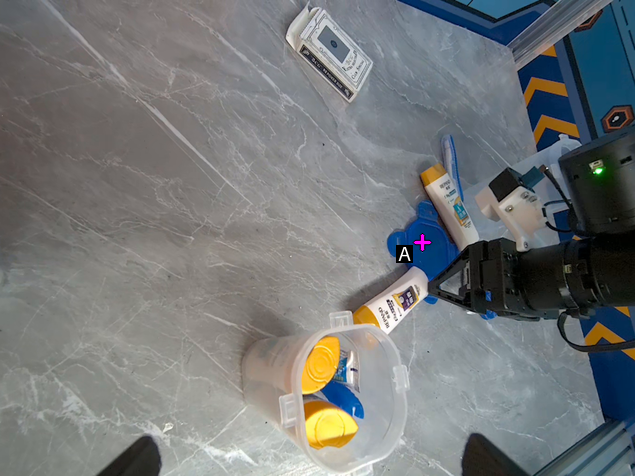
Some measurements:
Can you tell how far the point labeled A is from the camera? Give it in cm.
42.2
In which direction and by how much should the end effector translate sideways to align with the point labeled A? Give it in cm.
right 14.8
